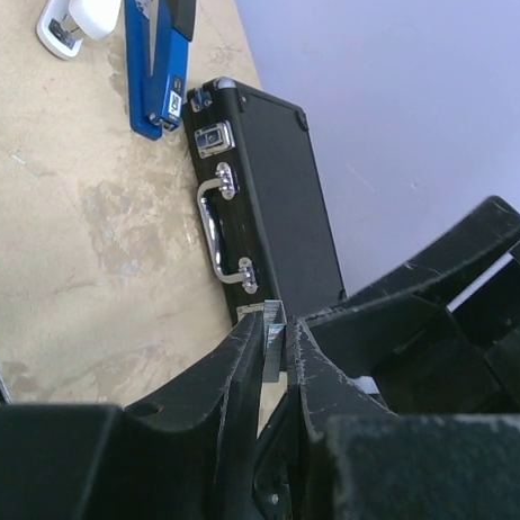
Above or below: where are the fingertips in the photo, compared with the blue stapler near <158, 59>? Below
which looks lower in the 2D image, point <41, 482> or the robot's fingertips Point <41, 482>
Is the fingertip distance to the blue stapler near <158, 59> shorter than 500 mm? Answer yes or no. Yes
